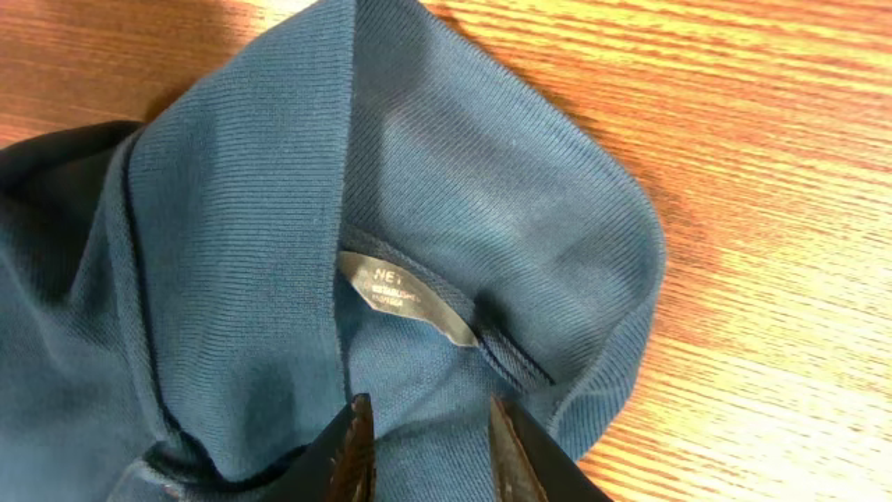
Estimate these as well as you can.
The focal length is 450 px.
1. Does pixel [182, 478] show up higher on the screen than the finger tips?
no
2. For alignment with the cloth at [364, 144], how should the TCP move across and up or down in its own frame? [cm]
2.5 to the left and 4.1 up
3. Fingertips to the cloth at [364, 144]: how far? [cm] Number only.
9.0
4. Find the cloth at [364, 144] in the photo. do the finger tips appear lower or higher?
lower
